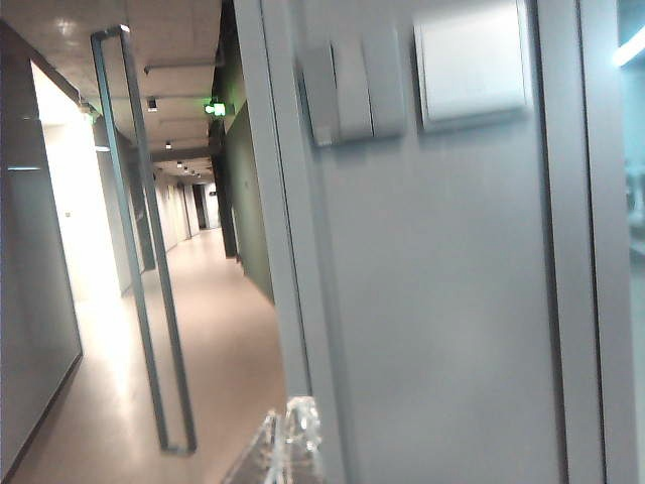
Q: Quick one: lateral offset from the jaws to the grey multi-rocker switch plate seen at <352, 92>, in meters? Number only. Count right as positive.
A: +0.022
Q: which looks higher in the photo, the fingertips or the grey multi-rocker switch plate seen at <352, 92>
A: the grey multi-rocker switch plate seen at <352, 92>
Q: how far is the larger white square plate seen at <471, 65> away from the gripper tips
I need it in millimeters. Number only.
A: 341
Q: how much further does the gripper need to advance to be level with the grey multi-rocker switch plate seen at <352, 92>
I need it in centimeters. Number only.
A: 33.5
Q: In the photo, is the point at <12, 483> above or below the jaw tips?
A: below
